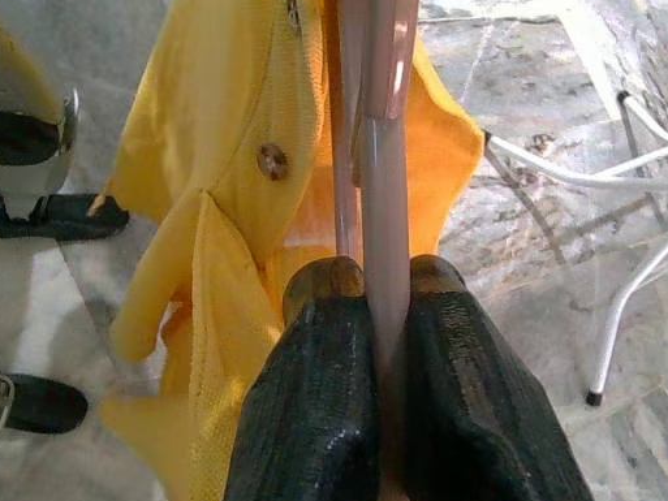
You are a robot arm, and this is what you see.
Distance of the spot at (x=110, y=453) from the lens? Roughly is fine. -> About 72 cm.
Distance of the spot at (x=572, y=72) from the lens? Roughly is fine. -> About 121 cm.
Distance of the spot at (x=552, y=199) from the lens? Roughly is fine. -> About 109 cm.
